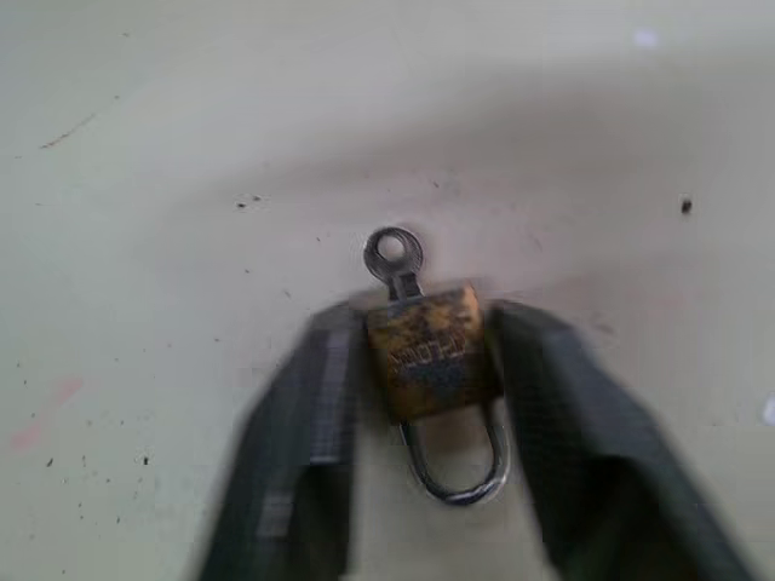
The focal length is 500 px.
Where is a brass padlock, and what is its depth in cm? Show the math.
Pixel: (426, 339)
Endpoints: (397, 228), (473, 502)
Apparent size = √((473 - 397)² + (502 - 228)²) = 284 px
True size ≈ 5.4 cm
Distance = focal length · true size / apparent size = 500 · 5.4 / 284 = 9.5 cm
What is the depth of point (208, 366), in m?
0.096
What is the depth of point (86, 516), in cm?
9.1
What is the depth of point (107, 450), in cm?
9.3
